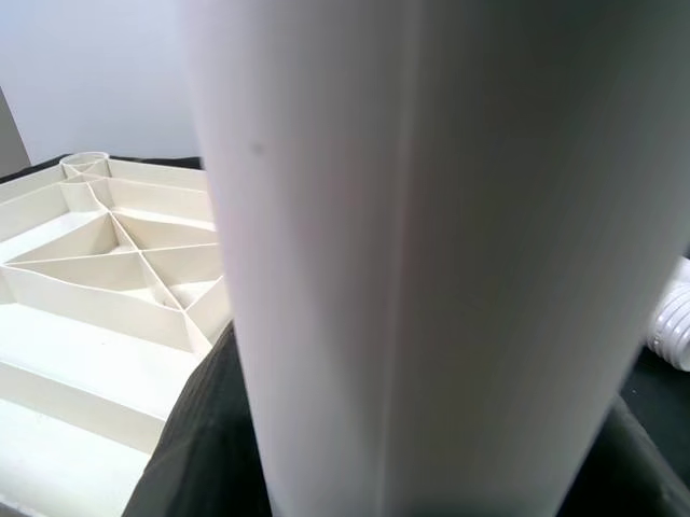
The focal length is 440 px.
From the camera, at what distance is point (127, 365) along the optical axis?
0.247 metres

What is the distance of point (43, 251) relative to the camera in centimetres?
30.8

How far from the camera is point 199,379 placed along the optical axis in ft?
0.218

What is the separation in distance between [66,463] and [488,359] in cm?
22.5

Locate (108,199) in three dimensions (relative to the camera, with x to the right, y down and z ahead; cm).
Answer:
(-23.7, -5.4, 43.2)

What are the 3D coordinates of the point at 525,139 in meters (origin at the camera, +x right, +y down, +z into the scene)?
(0.016, -0.010, 0.039)

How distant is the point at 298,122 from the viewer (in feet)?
0.134

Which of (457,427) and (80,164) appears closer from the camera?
(457,427)

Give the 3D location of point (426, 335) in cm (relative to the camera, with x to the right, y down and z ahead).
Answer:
(0.9, 0.9, 4.8)

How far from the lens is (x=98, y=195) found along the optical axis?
16.77 inches

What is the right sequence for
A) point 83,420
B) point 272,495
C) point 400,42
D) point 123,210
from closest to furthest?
point 400,42, point 272,495, point 83,420, point 123,210

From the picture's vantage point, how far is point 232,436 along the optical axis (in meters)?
0.061

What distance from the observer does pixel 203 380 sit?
0.216ft

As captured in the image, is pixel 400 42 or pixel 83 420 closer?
pixel 400 42

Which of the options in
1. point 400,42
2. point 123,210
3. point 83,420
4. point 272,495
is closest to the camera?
point 400,42

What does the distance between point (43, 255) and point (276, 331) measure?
1.074ft

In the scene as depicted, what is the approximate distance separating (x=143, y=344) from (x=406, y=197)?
0.268 metres

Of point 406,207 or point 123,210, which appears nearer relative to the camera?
point 406,207

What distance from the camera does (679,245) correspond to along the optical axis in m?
0.047

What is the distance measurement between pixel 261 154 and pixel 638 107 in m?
0.036

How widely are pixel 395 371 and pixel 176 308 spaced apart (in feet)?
0.774

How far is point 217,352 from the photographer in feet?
0.235

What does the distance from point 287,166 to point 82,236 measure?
1.175 feet
